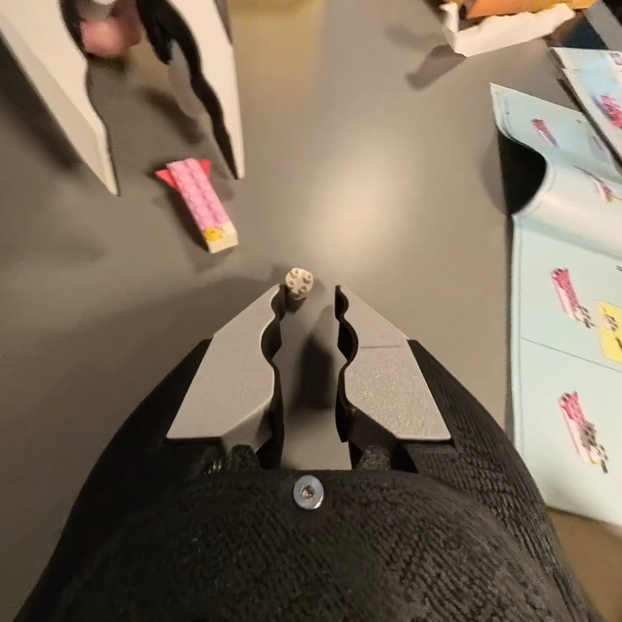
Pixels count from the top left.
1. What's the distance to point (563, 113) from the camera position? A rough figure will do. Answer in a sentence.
It's 0.28 meters away.
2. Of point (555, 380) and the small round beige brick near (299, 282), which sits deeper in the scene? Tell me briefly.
Farther: point (555, 380)
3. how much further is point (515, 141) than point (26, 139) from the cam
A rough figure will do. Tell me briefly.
Looks like 0.07 meters.
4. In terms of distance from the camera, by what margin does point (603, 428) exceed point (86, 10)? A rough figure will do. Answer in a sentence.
I'd say 0.03 meters.
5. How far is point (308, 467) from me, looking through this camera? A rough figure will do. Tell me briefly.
Maybe 0.13 meters.
